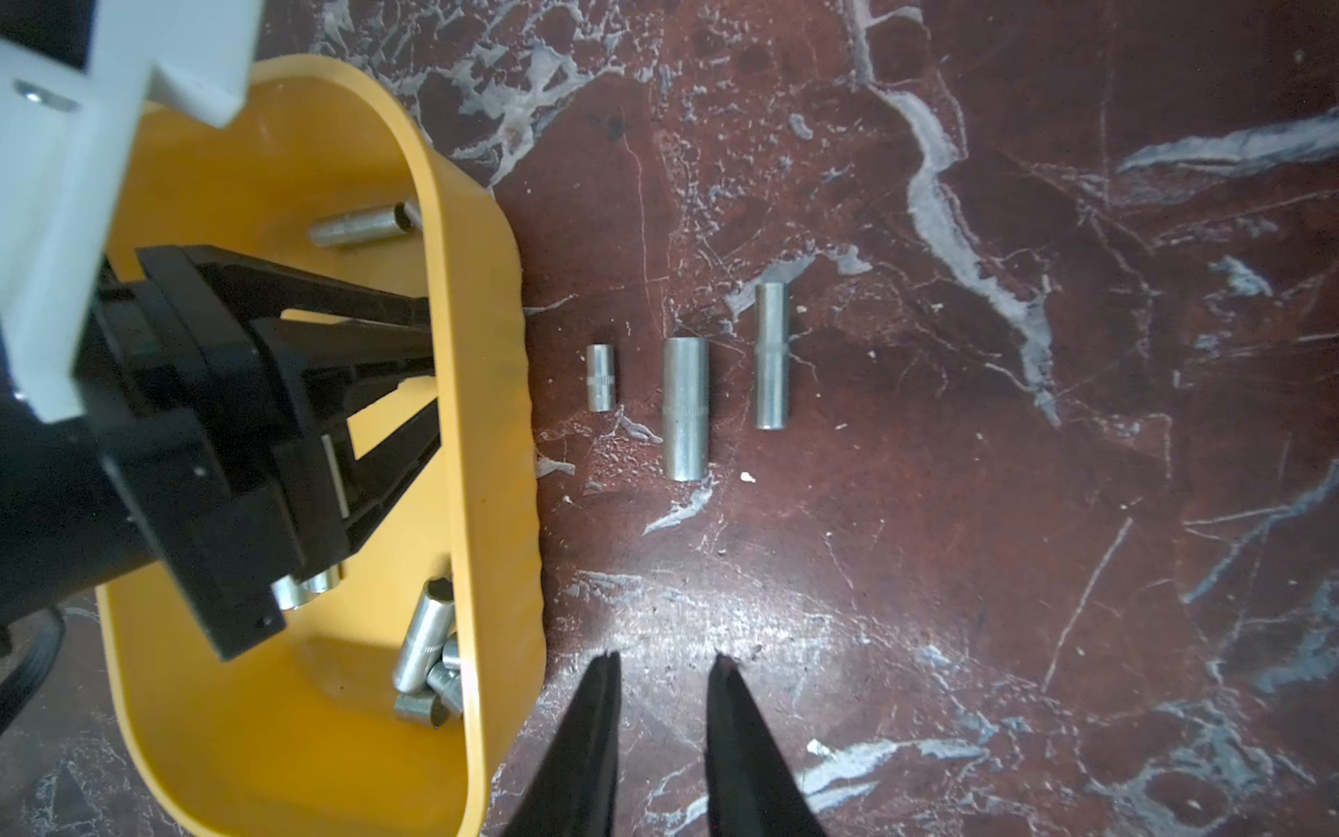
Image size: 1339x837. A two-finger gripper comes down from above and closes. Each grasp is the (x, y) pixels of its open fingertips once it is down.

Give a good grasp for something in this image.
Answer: [[642, 406], [740, 409]]

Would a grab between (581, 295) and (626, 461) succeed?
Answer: Yes

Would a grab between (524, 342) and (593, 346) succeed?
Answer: No

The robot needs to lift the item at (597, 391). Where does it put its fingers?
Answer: [[570, 378], [642, 378]]

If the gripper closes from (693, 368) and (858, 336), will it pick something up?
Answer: No

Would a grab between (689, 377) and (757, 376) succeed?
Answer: No

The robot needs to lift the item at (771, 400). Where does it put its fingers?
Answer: [[764, 450], [781, 263]]

